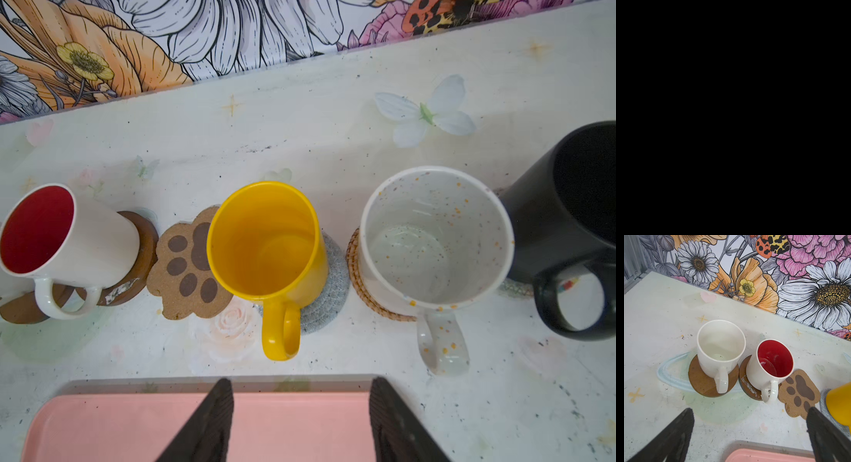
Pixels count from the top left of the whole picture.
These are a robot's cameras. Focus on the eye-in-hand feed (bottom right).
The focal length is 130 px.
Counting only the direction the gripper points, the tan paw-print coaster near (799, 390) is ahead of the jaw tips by 7.4 inches.
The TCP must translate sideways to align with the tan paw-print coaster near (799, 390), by 5.0 inches to the right.
